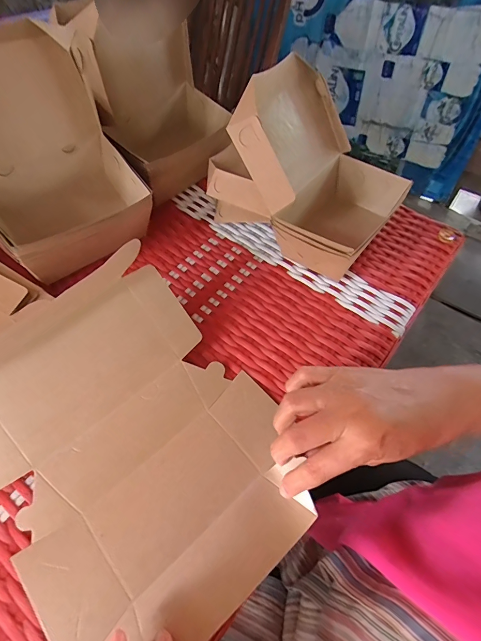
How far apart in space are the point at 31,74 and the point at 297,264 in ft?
0.994

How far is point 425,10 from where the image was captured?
109.6 centimetres

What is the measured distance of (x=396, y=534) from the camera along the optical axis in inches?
10.37

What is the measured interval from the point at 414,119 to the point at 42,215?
1.484 metres

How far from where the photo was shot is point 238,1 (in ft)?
3.187

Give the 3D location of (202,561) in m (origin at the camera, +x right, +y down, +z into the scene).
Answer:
(-0.026, 0.167, 0.251)

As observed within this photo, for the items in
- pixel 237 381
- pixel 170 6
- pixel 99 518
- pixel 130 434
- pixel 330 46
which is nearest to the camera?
pixel 99 518

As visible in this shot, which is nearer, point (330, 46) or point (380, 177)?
point (380, 177)

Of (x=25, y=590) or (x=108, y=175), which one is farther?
(x=108, y=175)

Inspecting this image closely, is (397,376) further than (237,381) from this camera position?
No

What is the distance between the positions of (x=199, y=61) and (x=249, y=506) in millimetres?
1247

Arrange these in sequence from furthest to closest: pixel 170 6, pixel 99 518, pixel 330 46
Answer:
pixel 330 46
pixel 170 6
pixel 99 518

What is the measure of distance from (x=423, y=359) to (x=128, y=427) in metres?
1.133

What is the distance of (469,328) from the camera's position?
4.329 feet

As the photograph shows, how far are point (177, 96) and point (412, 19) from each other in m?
1.096

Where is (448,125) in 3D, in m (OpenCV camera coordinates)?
(0.770, -0.724, 1.342)

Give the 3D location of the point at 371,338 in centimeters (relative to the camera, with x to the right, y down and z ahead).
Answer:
(13.0, 1.8, 36.0)

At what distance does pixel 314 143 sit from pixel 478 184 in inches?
60.34

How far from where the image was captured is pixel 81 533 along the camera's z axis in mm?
262

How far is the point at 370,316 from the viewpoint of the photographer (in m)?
0.375

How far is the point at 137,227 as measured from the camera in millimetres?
382

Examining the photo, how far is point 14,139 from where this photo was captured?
1.109ft

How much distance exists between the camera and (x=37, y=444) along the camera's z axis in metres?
0.282
